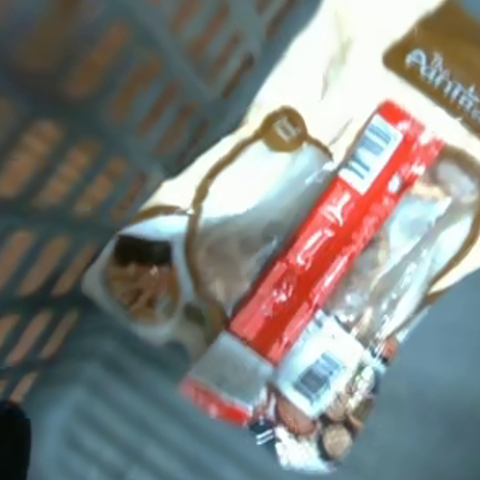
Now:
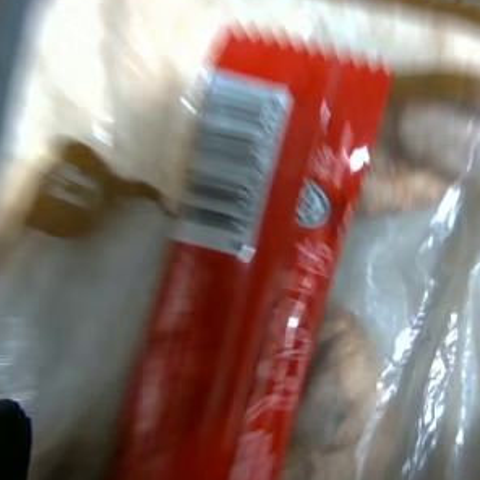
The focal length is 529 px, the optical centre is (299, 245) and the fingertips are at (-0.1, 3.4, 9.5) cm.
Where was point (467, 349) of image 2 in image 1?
[426, 263]
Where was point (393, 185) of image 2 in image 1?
[425, 187]
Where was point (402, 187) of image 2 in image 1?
[429, 190]
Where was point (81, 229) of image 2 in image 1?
[282, 149]
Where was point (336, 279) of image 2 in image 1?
[390, 215]
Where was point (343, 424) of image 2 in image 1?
[371, 271]
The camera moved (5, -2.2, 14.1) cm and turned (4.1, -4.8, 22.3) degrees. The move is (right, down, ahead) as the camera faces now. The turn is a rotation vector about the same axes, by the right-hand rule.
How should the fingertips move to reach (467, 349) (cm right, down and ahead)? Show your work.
Same point in image 1: (426, 263)
Lens distortion: small
Corrected for the turn = (426, 263) rotated by (-4.1, 4.8, -22.3) degrees = (478, 241)
Disparity in y = 241 − 349 = -108 px
Pixels from centre = 241 − 245 = -4 px
Depth = (focal length × move down − pixels from centre × move ahead) / disparity = (529 × (-2.2) − (-4) × 14.1) / (-108) = (-1163.8 − (-56.4)) / (-108) = -1107.4 / (-108) = 10.3 cm
Right of the camera = (x − centre x) × depth / focal length = (467 − 299) × 10.3 / 529 = 3.3 cm
Down from the camera = (y − centre y) × depth / focal length = (349 − 245) × 10.3 / 529 = 2.0 cm
From the fingertips = (right, down, depth) − fingertips = (3.3, 2.0, 10.3) − (-0.1, 3.4, 9.5) = (3.4, -1.4, 0.8) cm
Would closing now pinch that exact spot? maybe
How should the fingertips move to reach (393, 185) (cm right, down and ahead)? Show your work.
Same point in image 1: (425, 187)
Lens distortion: small
Corrected for the turn = (425, 187) rotated by (-4.1, 4.8, -22.3) degrees = (446, 171)
Disparity in x = 446 − 393 = 53 px
Pixels from centre = 446 − 299 = 147 px
Depth = (focal length × move right − pixels from centre × move ahead) / disparity = (529 × 5 − 147 × 14.1) / 53 = (2645 − 2072.7) / 53 = 572.3 / 53 = 10.8 cm
Right of the camera = (x − centre x) × depth / focal length = (393 − 299) × 10.8 / 529 = 1.9 cm
Down from the camera = (y − centre y) × depth / focal length = (185 − 245) × 10.8 / 529 = -1.2 cm
From the fingertips = (right, down, depth) − fingertips = (1.9, -1.2, 10.8) − (-0.1, 3.4, 9.5) = (2.0, -4.6, 1.3) cm
Would closing now pinch that exact spot? no
